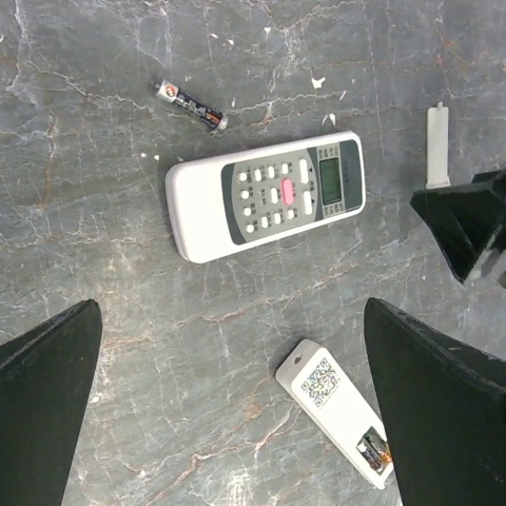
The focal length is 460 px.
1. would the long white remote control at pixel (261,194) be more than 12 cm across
No.
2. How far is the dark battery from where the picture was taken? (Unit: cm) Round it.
23 cm.
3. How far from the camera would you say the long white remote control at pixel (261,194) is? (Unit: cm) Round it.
26 cm.
